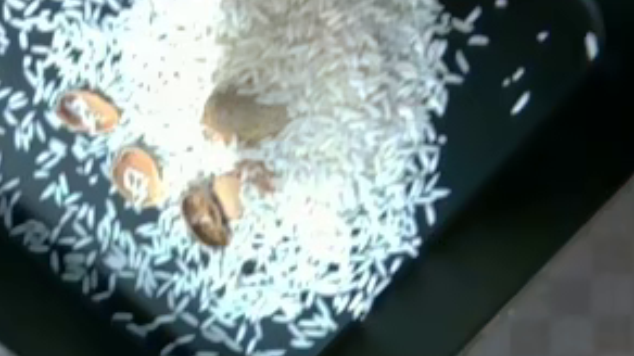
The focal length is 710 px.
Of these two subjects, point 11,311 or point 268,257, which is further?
point 268,257

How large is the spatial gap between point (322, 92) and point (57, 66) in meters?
0.08

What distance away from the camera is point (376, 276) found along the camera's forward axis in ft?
0.74

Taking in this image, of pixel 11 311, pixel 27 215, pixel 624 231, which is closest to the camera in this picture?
pixel 11 311

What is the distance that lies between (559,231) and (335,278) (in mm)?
65

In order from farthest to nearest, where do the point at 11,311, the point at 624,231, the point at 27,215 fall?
the point at 624,231, the point at 27,215, the point at 11,311

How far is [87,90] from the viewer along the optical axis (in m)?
0.20

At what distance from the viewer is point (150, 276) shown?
216mm

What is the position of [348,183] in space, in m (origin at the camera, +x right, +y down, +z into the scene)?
(0.008, 0.001, 0.216)

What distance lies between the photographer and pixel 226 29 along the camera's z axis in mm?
201

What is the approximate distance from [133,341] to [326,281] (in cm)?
6.4

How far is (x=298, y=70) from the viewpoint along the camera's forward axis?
201 millimetres

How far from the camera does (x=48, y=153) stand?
0.20 meters

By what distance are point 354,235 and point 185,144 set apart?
0.06 meters

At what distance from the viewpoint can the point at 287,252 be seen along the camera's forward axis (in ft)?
0.72

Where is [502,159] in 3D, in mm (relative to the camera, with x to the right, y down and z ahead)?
(53, -6, 224)

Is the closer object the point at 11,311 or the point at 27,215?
the point at 11,311

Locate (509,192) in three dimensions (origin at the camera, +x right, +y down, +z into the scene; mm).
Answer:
(54, 4, 219)

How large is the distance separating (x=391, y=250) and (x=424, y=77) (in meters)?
0.05

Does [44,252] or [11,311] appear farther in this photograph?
[44,252]

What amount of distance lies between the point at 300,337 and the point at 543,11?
12.1 centimetres

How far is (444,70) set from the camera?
0.711 ft

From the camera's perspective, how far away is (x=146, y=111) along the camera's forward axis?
20.5 cm
